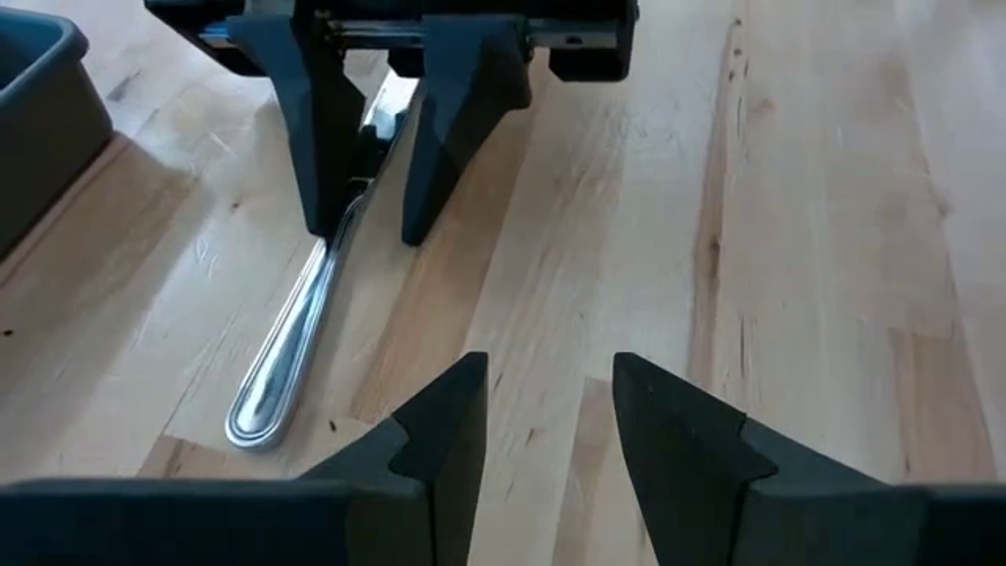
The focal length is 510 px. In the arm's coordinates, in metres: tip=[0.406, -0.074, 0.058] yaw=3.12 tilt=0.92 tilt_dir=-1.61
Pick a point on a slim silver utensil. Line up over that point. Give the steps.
Slim silver utensil: pixel (299, 338)
Where the gripper would land: (535, 453)
Gap right in the picture ≈ -0.083 m
Gap up in the picture ≈ 0.039 m
Picture right, in the arm's axes = (cos(yaw), sin(yaw)) = (cos(3.12), sin(3.12)) = (-1.000, 0.022)
Picture up, in the arm's axes = (-sin(yaw), cos(yaw)) = (-0.022, -1.000)
Move = gap right · picture right + gap up · picture up = -0.083 · (-1.000, 0.022) + 0.039 · (-0.022, -1.000) = (0.082, -0.041) m
Goal = tip + move = (0.406, -0.074) + (0.082, -0.041) = (0.488, -0.115) m
Distance to move = √(0.082² + (-0.041)²) = 0.092 m
Lined up already (within 0.02 m)? 0.092 ≥ 0.02, so no
